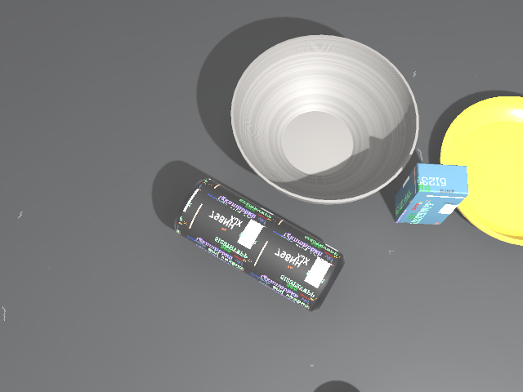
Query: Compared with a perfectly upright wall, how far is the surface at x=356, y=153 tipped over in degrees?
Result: 55
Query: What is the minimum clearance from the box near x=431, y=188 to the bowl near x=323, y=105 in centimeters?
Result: 0.6
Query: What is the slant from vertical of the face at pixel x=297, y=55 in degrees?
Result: 30
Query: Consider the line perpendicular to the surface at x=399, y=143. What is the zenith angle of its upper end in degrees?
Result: 56
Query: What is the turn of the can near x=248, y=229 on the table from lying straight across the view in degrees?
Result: 30
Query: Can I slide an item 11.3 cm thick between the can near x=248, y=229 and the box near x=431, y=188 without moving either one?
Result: no
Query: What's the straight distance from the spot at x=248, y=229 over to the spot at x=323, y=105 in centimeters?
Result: 15.9
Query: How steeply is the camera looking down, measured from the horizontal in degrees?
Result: 69
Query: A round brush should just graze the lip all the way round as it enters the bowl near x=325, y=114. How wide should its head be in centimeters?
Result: 15.2
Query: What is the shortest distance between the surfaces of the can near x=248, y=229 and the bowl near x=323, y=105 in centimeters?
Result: 1.8
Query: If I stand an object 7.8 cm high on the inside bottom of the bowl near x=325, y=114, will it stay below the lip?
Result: no
